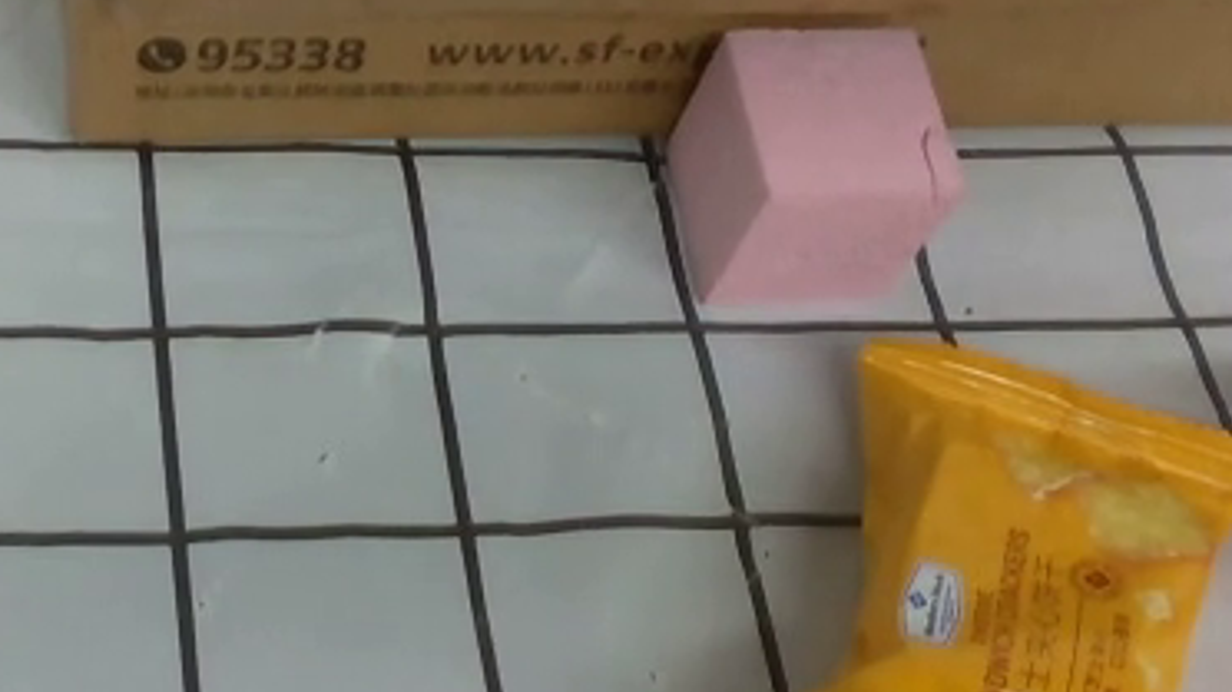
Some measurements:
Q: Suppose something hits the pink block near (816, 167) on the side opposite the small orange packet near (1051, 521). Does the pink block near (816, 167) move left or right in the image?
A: Right.
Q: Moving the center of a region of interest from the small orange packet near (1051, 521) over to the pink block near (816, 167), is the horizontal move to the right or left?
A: Left.
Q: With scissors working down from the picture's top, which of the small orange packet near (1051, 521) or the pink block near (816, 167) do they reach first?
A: The pink block.
